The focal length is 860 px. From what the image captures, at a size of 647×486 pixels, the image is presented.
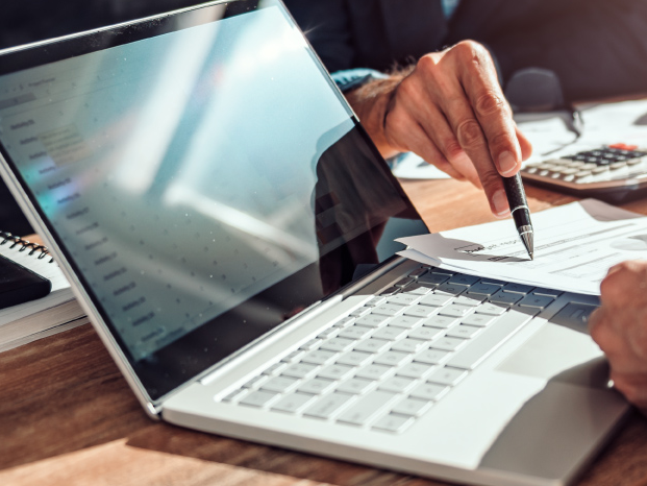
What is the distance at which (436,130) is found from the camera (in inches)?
35.1

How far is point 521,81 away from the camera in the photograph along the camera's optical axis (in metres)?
1.39

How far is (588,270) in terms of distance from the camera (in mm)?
659

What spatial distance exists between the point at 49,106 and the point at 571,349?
1.19 feet

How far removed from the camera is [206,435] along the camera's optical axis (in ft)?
1.59

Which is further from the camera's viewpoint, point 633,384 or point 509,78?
point 509,78

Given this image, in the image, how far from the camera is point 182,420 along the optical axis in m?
0.49

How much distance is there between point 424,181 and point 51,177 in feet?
1.97

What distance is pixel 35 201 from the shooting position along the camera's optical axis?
0.52 meters

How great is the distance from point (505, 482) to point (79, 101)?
0.36 meters

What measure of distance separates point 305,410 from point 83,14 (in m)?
1.84

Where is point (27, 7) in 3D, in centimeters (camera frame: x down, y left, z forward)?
(-55, 70, 202)

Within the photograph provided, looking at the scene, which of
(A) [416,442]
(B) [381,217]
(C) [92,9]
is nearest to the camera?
(A) [416,442]

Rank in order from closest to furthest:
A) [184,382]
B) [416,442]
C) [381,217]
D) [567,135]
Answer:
[416,442] → [184,382] → [381,217] → [567,135]

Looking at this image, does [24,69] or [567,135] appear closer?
[24,69]

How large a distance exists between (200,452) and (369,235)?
29cm

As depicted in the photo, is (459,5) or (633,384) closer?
(633,384)

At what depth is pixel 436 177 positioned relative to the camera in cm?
107

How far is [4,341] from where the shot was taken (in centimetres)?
62

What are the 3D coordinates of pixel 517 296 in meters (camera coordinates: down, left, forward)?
(0.04, -0.14, 0.62)

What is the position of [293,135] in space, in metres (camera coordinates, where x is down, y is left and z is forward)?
(-0.09, 0.02, 0.69)

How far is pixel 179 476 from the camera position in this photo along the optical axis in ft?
1.46

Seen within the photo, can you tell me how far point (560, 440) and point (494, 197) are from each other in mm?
381
